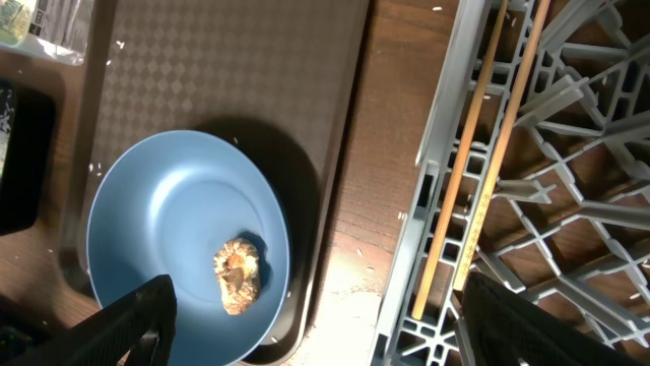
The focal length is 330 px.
> From this vantage point, how far off is the blue plate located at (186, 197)?
A. 32.1 centimeters
B. 17.0 centimeters
C. 9.0 centimeters
A
> How far apart sideways are the gripper tips and the blue plate, and in what direction?
A. 13.4 centimeters to the left
B. 13.4 centimeters to the right
A
